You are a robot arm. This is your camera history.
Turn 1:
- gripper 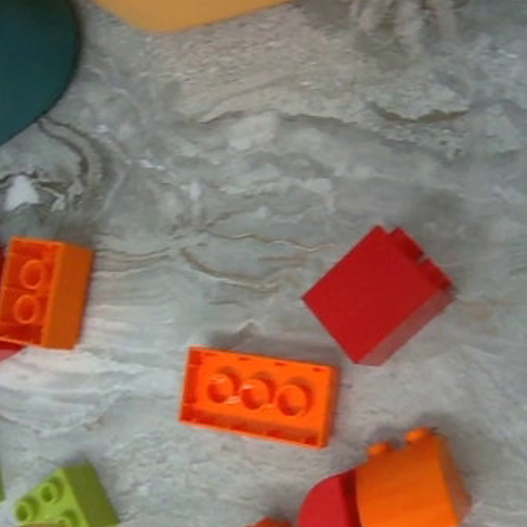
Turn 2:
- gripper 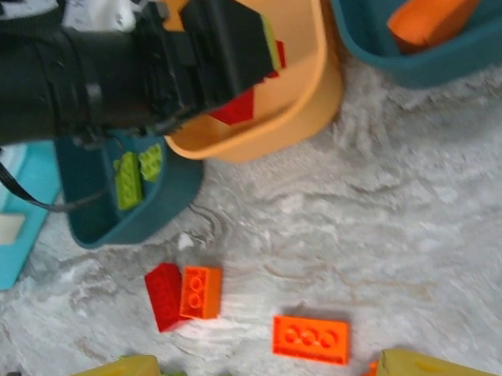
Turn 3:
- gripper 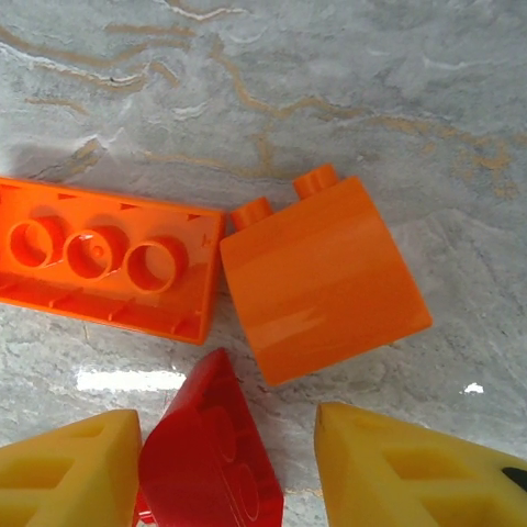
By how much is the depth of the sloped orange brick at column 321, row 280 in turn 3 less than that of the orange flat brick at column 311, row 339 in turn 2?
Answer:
215 mm.
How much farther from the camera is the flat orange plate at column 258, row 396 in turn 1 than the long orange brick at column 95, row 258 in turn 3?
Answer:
137 mm.
